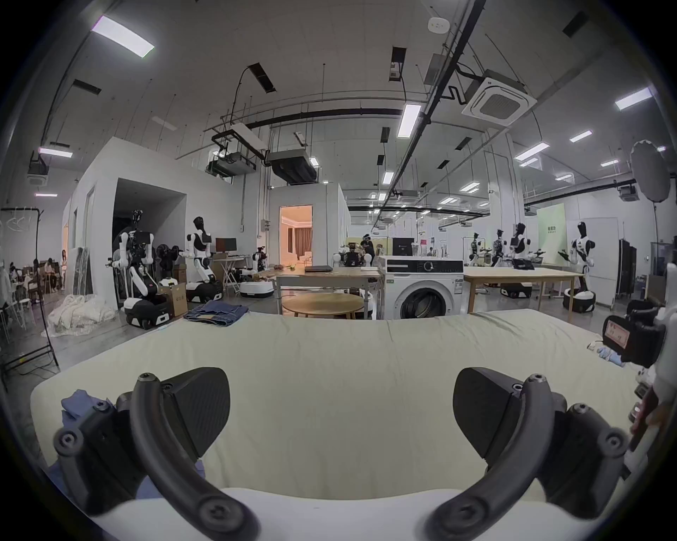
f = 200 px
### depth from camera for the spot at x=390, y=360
approximately 0.553 m

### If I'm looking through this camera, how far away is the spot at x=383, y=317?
approximately 1.372 m

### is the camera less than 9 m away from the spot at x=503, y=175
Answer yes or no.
yes

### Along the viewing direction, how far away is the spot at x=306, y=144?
approximately 6.538 m

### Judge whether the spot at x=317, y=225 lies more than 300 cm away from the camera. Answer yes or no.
yes

